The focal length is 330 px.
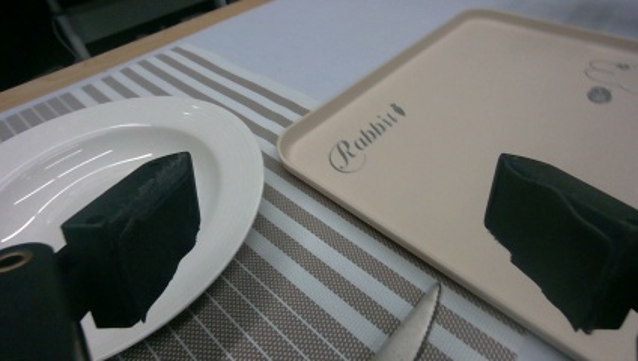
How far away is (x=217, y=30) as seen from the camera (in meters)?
0.456

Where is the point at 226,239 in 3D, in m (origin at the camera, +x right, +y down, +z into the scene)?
(-0.052, 0.033, 0.182)

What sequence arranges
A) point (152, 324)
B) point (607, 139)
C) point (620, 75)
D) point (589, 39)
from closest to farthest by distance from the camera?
point (152, 324)
point (607, 139)
point (620, 75)
point (589, 39)

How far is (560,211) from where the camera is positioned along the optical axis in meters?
0.070

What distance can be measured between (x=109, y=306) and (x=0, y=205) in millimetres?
231

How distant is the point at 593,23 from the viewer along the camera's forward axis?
1.401ft

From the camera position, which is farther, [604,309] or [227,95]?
[227,95]

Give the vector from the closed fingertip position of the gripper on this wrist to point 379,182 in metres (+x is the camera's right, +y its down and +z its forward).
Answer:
(0.035, 0.000, 0.132)

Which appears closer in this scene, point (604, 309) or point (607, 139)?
point (604, 309)

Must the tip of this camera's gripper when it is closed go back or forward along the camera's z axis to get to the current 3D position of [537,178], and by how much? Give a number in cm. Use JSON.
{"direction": "back", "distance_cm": 3.4}

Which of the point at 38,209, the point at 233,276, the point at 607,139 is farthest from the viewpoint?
the point at 607,139

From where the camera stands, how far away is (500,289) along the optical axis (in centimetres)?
18.4

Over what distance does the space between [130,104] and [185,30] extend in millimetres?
248

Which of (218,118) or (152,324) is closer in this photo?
(152,324)

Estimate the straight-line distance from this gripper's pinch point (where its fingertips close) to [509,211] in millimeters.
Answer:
48

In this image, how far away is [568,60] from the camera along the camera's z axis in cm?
35.7

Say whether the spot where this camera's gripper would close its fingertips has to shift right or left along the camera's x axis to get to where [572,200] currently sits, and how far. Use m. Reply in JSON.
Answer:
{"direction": "right", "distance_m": 0.043}

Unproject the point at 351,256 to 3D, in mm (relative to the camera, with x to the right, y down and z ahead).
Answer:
(20, 48, 205)

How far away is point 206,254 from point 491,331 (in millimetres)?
157

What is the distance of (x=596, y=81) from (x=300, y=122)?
30.4 cm

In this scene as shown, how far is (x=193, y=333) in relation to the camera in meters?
0.176

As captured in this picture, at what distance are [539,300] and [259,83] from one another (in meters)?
0.307

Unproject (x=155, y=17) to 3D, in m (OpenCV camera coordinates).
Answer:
(-0.821, -0.822, 1.627)

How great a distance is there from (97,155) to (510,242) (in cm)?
28.4

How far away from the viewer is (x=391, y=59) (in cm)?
34.9

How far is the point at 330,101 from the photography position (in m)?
0.299

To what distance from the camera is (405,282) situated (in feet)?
0.631
